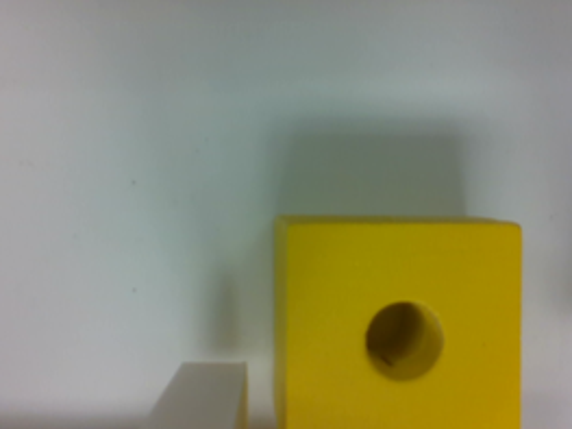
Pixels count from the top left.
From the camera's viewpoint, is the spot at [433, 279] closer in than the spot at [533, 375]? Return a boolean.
true
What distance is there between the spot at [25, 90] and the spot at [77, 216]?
approximately 3.3 cm
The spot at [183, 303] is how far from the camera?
approximately 16.6 cm
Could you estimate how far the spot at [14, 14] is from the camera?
approximately 15.9 cm
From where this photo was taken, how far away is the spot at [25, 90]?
approximately 16.0 cm
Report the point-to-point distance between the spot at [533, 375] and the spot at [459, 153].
approximately 6.1 cm
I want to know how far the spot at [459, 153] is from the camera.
approximately 17.1 cm
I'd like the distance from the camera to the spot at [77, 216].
approximately 16.2 cm
